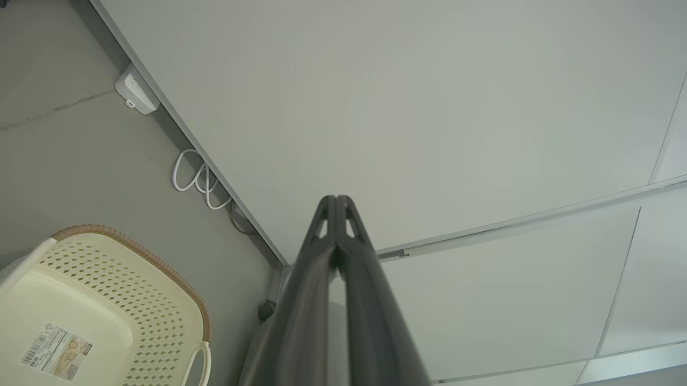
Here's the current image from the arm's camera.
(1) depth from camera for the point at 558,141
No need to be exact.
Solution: approximately 66 cm
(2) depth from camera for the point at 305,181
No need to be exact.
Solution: approximately 75 cm
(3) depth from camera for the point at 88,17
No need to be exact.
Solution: approximately 55 cm
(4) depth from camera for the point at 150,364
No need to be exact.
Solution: approximately 43 cm
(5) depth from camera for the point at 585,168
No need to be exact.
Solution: approximately 70 cm
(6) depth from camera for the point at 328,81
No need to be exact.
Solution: approximately 59 cm
